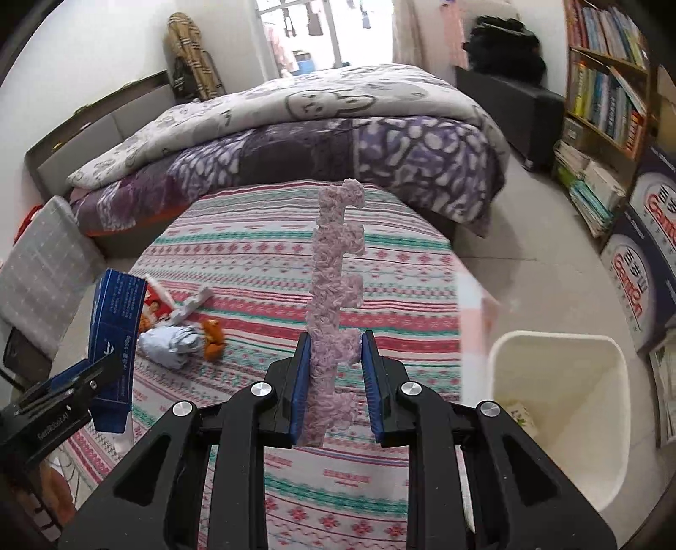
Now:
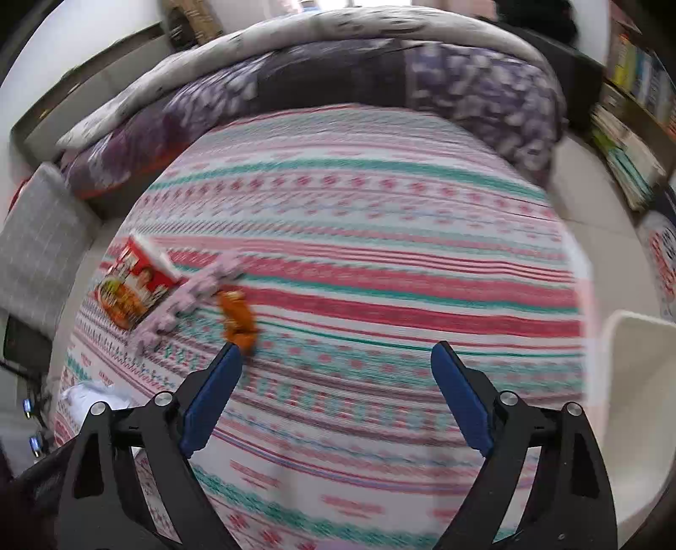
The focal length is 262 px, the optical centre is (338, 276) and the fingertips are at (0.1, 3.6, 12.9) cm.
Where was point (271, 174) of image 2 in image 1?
[243, 241]
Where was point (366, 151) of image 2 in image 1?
[309, 224]
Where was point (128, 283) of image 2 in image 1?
[142, 310]
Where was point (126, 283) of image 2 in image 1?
[141, 310]
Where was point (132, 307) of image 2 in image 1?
[143, 326]
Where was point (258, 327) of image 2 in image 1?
[225, 342]
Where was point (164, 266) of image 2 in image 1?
[168, 301]
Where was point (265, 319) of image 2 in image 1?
[230, 337]
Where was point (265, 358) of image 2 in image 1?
[227, 360]
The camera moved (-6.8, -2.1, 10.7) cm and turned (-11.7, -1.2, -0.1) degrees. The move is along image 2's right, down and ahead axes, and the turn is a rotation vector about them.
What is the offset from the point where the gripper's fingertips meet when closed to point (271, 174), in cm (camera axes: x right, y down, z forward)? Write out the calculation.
Match in image 1: (243, 241)
Lens distortion: too large to triangulate
Depth ≈ 27.0 cm
Right of the camera ≈ -7.4 cm
Down from the camera ≈ -11.4 cm
Offset = (right, down, depth) − fingertips = (-7.4, -11.4, 27.0) − (0.1, 3.6, 12.9) = (-7.5, -15.0, 14.1) cm
Would the fingertips close on that exact spot? no
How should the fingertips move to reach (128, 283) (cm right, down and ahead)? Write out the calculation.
Match in image 1: (142, 310)
Lens distortion: too large to triangulate
Depth ≈ 19.2 cm
Right of the camera ≈ -20.3 cm
Down from the camera ≈ 0.7 cm
Offset = (right, down, depth) − fingertips = (-20.3, 0.7, 19.2) − (0.1, 3.6, 12.9) = (-20.4, -2.9, 6.3) cm
Would the fingertips close on that exact spot? no
